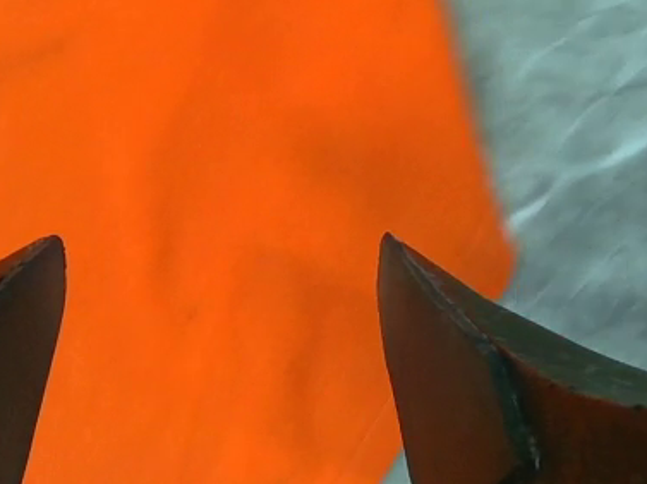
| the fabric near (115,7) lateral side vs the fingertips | left |
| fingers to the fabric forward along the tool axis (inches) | 4.4 |
